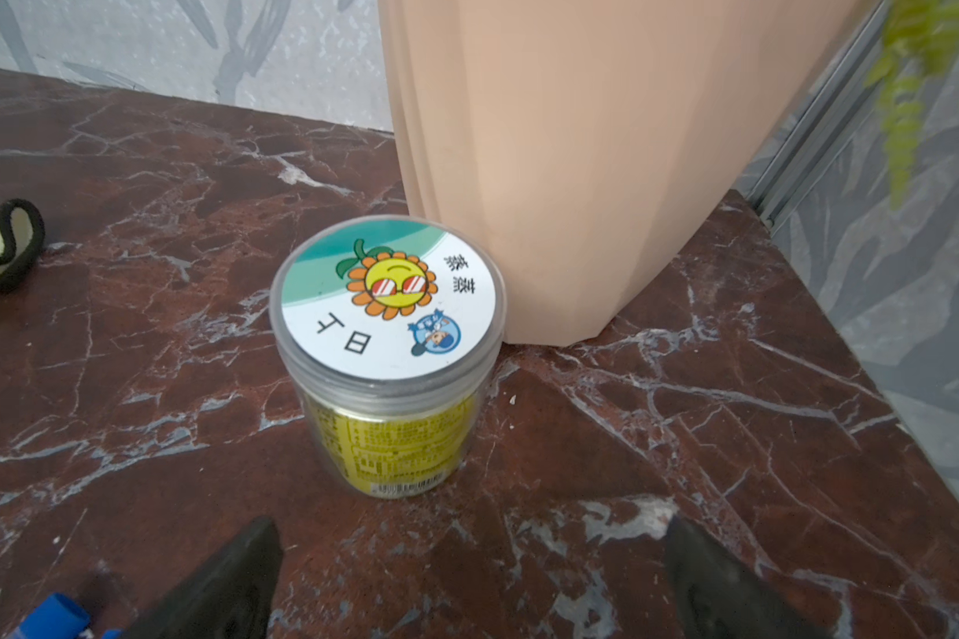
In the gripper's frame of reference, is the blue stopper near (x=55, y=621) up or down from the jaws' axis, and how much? 5.5 centimetres down
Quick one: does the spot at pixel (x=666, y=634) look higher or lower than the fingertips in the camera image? lower
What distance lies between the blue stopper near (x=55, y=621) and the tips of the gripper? 14.8 centimetres
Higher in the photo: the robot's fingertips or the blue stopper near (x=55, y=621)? the robot's fingertips
